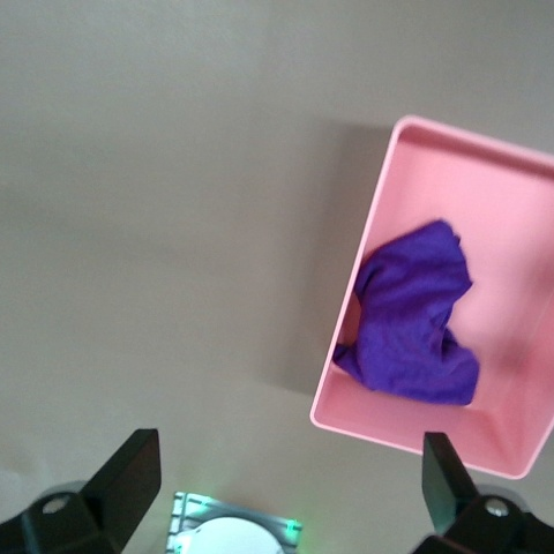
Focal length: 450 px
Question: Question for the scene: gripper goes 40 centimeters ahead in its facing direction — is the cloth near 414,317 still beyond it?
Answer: no

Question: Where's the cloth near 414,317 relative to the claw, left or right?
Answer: right

